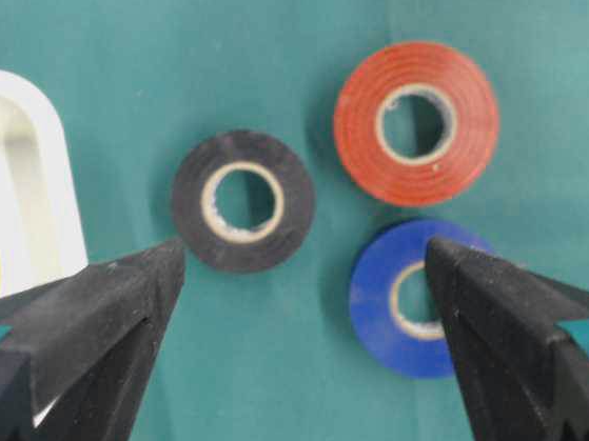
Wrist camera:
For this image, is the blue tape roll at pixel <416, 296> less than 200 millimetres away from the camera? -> nope
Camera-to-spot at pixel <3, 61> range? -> 327 millimetres
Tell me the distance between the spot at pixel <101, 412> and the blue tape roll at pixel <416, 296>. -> 227 millimetres
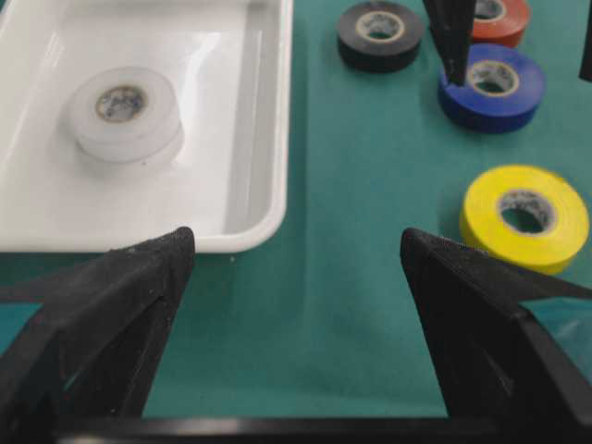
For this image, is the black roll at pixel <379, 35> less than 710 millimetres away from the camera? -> yep
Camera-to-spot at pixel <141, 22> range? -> 501 millimetres
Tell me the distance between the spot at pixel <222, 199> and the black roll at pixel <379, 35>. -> 195 millimetres
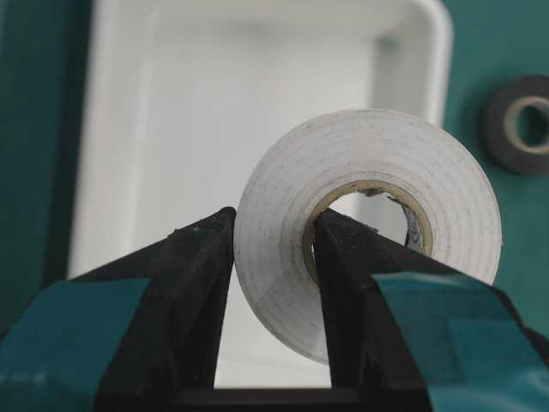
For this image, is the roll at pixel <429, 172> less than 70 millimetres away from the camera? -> nope
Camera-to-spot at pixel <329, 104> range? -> 387 millimetres
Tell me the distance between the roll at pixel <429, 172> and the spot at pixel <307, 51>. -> 265 millimetres
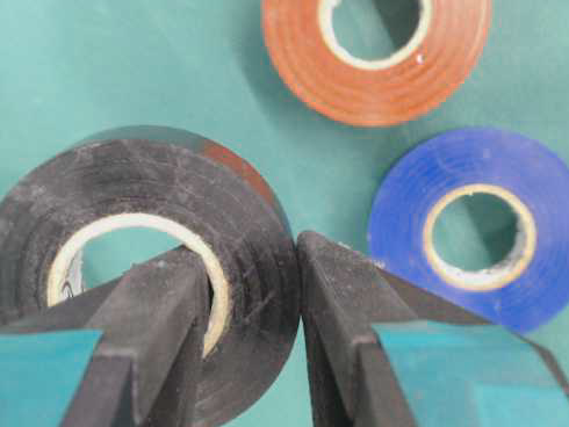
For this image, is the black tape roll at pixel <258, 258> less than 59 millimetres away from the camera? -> nope
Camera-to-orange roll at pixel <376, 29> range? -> 267 millimetres
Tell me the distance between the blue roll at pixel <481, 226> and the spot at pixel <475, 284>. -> 24 millimetres
